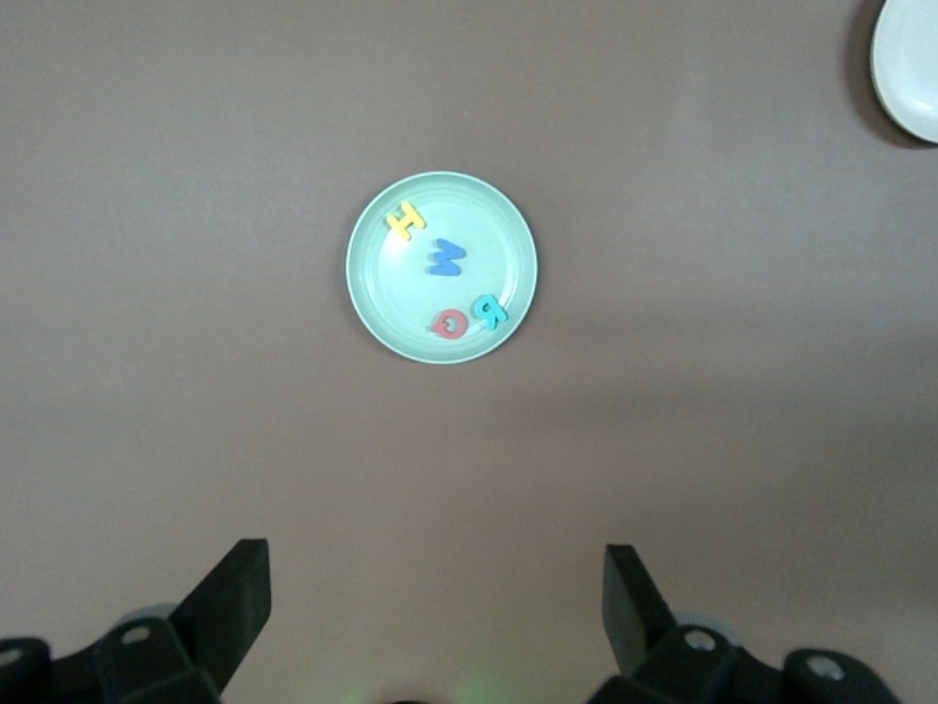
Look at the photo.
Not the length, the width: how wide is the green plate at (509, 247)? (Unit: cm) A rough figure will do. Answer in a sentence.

The green plate at (509, 247) has a width of 20 centimetres.

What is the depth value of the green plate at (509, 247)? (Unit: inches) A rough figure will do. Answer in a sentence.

The distance between the lens and the green plate at (509, 247) is 24 inches.

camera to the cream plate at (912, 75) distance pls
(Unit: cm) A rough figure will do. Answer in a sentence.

Along the camera's viewing axis, the cream plate at (912, 75) is 61 centimetres out.

